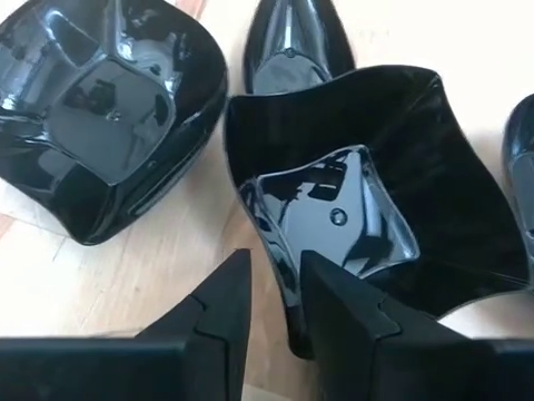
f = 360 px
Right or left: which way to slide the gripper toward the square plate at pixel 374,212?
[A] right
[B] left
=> A
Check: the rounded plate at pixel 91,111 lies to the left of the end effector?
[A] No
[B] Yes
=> B
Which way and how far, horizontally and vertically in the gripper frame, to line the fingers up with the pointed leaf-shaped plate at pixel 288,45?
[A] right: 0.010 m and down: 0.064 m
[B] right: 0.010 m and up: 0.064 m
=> B
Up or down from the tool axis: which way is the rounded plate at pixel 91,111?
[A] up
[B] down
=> A
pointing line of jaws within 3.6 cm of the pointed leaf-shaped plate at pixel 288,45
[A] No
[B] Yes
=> A
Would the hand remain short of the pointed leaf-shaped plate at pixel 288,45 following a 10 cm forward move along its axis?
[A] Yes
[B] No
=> B
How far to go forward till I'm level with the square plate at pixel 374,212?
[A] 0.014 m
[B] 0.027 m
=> B
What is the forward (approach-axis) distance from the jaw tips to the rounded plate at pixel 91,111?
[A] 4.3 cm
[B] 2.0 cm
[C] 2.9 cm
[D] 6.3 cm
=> A
